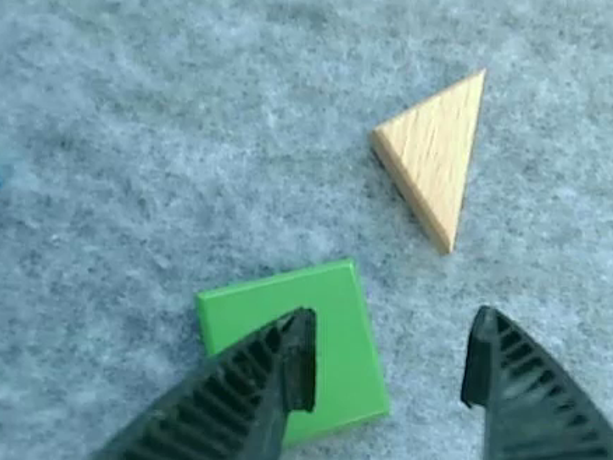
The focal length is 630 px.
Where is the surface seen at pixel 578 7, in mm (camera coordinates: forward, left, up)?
(172, -77, 63)

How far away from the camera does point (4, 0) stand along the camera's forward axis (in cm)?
14.9

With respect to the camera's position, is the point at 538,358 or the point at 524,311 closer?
the point at 538,358

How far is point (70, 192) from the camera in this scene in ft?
0.472

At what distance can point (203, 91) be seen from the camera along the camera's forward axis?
0.499 feet

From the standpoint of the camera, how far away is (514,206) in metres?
0.158

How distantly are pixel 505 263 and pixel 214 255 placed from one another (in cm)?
7.1

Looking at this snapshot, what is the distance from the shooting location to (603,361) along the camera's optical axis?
0.154 m

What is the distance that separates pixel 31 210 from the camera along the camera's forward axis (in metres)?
0.142

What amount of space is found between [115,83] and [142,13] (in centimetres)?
1.9

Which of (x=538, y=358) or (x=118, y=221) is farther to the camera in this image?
(x=118, y=221)

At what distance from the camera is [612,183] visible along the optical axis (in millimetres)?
163

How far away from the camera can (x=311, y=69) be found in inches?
6.18

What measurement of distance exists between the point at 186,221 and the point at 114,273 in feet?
0.062

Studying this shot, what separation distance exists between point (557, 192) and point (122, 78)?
0.112 m

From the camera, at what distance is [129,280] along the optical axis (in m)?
0.142

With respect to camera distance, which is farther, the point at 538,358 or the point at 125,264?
the point at 125,264

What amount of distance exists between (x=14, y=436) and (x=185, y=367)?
0.115 ft

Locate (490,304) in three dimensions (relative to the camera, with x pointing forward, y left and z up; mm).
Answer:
(153, -45, -18)

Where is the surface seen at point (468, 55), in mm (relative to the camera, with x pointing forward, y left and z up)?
(164, -43, 47)

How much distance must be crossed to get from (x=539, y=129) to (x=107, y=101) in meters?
0.108
